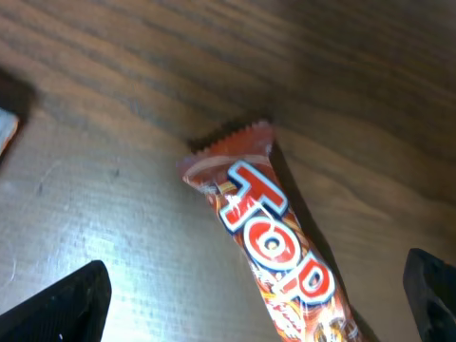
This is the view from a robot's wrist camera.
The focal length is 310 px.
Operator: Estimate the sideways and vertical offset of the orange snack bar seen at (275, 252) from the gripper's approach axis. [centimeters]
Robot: 1.3 centimeters to the right / 3.1 centimeters down
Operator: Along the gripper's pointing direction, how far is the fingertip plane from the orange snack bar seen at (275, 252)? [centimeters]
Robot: approx. 5.2 centimeters
